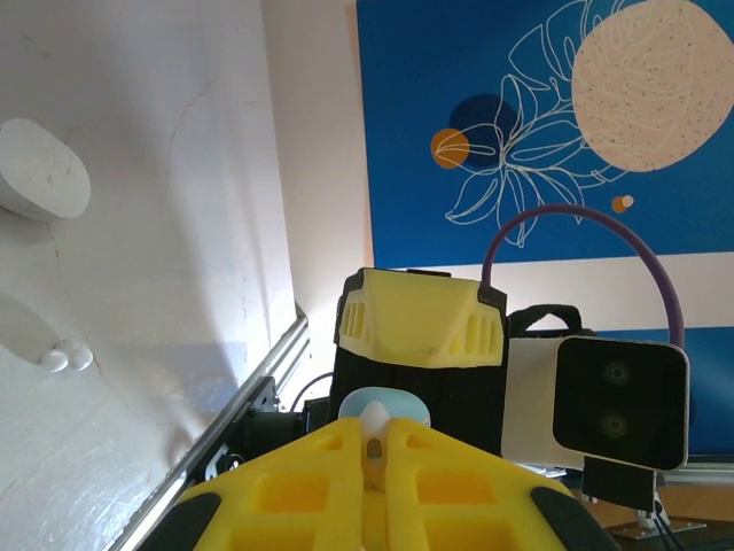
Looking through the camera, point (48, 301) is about 253 mm away.
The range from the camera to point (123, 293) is 317 mm.
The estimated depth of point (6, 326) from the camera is 227 mm.
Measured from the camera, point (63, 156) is 236 mm away.
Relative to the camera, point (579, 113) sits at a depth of 684 mm.
